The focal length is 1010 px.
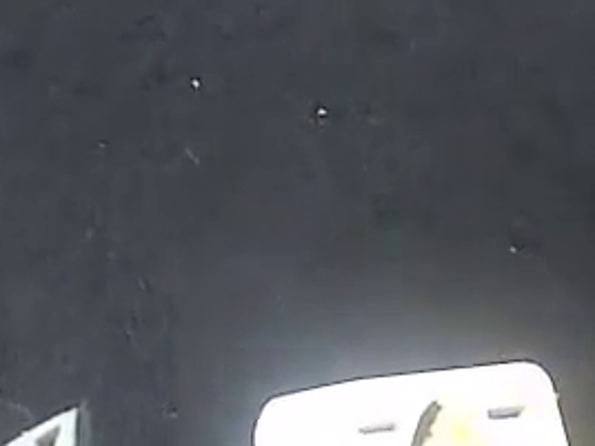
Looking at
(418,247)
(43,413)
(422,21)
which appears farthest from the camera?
(422,21)

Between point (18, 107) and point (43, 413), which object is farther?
point (18, 107)

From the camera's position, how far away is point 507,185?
210mm

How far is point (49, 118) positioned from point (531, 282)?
0.327 feet

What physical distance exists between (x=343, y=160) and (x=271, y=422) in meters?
0.064

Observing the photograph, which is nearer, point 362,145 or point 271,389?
point 271,389

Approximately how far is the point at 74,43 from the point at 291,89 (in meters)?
0.046

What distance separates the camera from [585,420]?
7.41 inches

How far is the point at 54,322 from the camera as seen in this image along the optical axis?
180 millimetres

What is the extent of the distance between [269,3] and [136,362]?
3.45 inches

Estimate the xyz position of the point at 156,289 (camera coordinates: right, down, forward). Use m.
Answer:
(-0.026, 0.012, 0.186)

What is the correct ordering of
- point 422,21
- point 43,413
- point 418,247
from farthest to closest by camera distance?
1. point 422,21
2. point 418,247
3. point 43,413

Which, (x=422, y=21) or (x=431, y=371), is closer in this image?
(x=431, y=371)

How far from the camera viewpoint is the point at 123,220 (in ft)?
0.630

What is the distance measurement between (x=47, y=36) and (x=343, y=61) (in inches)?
2.44

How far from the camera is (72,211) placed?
19.1 centimetres

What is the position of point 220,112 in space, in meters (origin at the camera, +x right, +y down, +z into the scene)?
(-0.016, -0.023, 0.207)

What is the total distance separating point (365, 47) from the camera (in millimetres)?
221

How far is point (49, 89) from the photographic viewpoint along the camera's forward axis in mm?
204

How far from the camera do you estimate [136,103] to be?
0.205m

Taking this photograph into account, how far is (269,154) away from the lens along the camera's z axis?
0.204 metres

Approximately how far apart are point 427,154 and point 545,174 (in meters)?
0.024

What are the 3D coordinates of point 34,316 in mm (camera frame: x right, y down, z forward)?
(-48, 17, 180)
